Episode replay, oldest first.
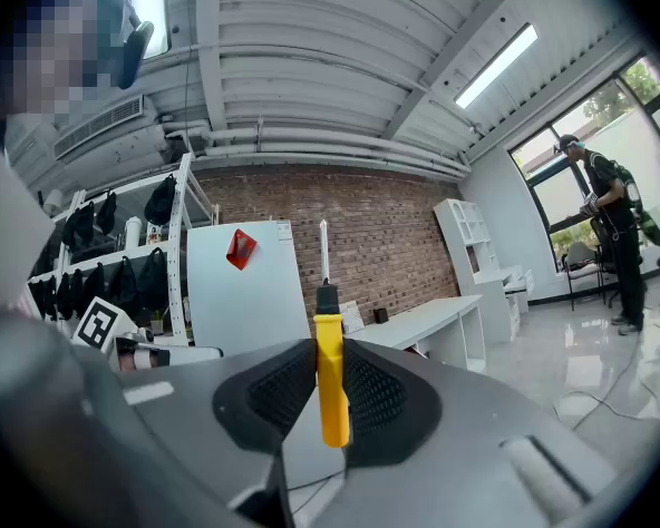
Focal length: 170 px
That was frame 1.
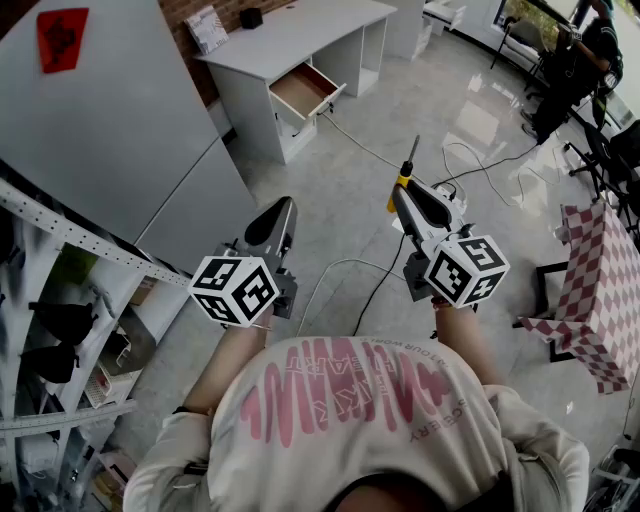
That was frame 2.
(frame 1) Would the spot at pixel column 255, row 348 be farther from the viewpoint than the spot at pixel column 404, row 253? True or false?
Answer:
False.
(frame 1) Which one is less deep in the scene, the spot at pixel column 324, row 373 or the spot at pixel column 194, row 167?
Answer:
The spot at pixel column 324, row 373.
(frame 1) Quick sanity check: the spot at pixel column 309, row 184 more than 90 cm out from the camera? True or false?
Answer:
True.
